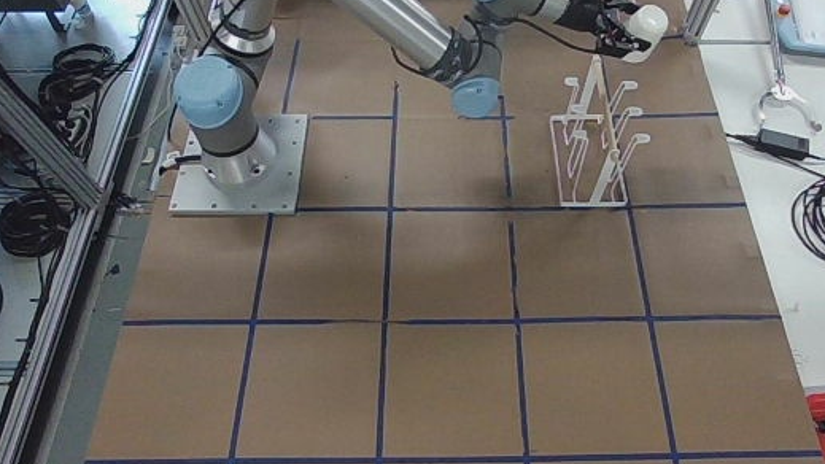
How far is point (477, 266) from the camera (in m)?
1.12
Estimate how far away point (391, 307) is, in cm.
107.6
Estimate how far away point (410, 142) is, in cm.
126.3
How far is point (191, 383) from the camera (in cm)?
100.7
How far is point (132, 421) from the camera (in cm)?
97.7
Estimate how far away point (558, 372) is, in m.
1.01
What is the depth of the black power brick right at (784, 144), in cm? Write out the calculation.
Real size: about 11.8 cm
Endpoints: (757, 137), (811, 150)
Size in the image = sqrt((811 - 757)^2 + (150 - 137)^2) = 56 px
Focal length: about 590 px
Depth = focal length * real size / size in the image = 590 * 11.8 / 56 = 124.3 cm
